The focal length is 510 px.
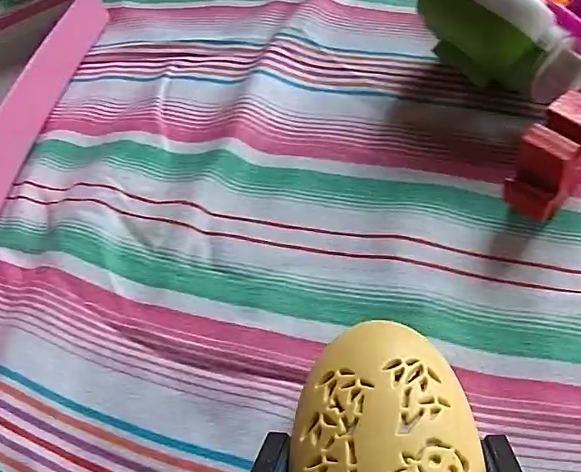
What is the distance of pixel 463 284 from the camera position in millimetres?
144

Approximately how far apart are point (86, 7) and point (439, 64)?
20.0 cm

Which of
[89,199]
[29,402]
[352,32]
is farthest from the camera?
[352,32]

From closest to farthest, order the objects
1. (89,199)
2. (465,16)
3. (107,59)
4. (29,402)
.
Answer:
1. (29,402)
2. (465,16)
3. (89,199)
4. (107,59)

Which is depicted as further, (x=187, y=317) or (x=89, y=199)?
(x=89, y=199)

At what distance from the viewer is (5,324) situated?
0.165 m

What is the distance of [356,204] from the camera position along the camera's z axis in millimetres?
170

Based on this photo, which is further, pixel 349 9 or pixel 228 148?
pixel 349 9

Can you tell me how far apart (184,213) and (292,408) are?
0.270ft

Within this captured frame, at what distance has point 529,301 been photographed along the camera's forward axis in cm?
13.7

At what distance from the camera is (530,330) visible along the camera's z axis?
0.431 ft

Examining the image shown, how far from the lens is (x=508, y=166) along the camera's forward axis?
169 millimetres

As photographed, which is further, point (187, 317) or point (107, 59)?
point (107, 59)

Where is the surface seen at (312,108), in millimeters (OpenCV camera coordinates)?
(8, -52, 204)

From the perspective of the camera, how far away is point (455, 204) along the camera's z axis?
16.2 centimetres

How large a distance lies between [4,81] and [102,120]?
11.8cm

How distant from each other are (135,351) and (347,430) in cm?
8.1

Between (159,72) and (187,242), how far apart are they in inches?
4.46

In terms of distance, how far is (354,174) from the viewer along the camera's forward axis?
0.584ft

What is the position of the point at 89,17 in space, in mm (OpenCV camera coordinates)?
(-122, -130, 266)

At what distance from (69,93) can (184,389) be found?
0.187m

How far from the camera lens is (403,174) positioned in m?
0.174

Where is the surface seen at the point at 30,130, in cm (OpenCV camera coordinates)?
(-12.7, -5.4, 22.2)
